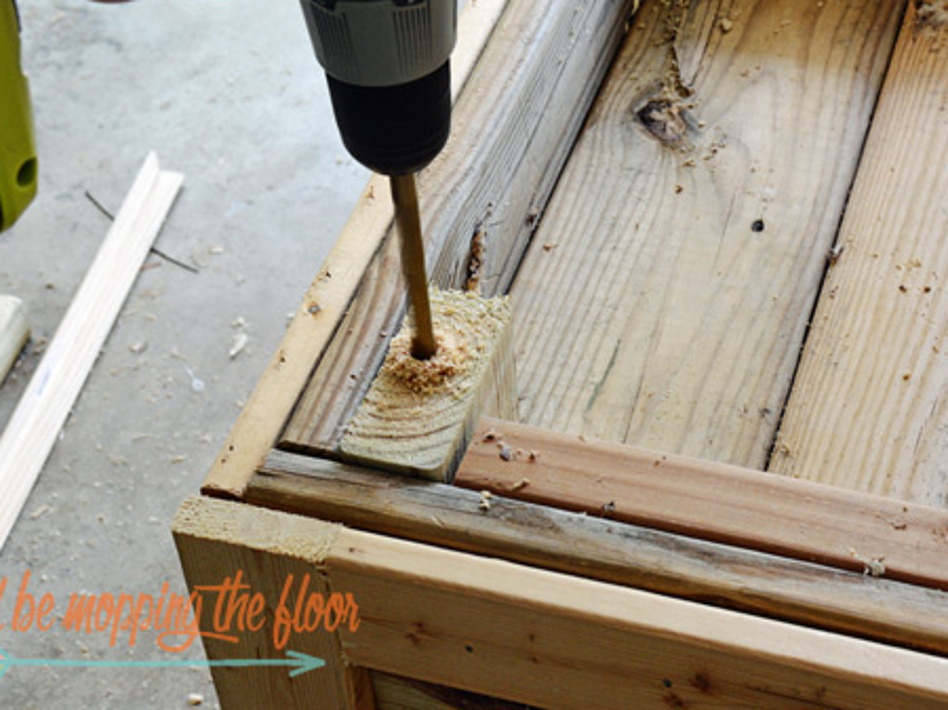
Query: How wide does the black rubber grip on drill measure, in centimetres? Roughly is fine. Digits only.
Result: 4
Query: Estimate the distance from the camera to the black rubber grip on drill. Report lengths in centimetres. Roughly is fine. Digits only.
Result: 74
